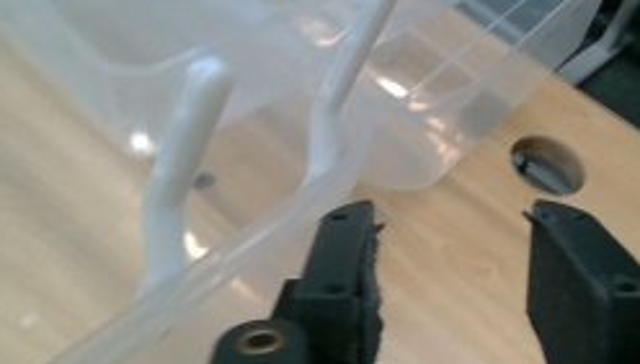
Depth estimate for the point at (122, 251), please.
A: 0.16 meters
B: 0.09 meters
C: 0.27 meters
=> C: 0.27 meters
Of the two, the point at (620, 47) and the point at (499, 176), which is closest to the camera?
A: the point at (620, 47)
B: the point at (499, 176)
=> B: the point at (499, 176)
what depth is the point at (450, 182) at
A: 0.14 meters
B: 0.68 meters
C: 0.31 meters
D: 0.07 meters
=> C: 0.31 meters
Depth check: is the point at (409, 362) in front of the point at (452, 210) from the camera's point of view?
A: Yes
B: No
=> A: Yes
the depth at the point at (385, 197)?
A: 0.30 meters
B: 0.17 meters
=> A: 0.30 meters
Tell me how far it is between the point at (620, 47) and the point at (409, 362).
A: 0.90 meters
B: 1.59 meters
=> B: 1.59 meters
